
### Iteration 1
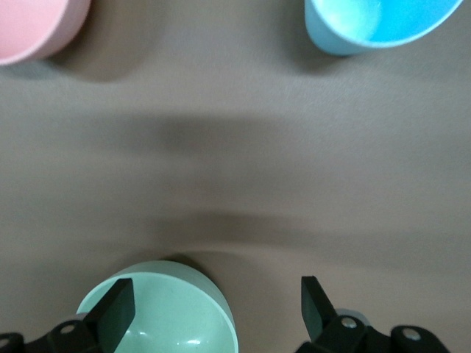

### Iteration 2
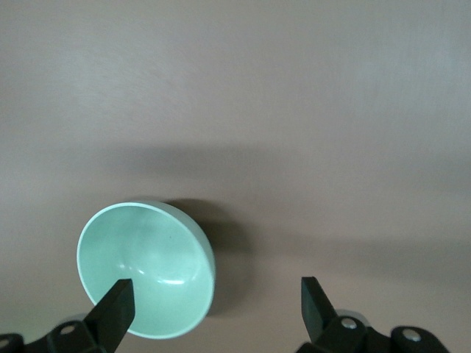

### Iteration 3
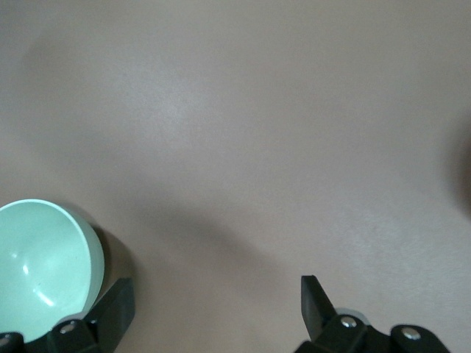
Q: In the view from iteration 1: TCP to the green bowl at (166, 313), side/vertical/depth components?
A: left by 2.2 inches / down by 3.3 inches / forward by 4.0 inches
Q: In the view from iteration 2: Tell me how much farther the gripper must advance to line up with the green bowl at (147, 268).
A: 5.5 inches
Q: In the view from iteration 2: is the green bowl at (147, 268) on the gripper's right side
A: no
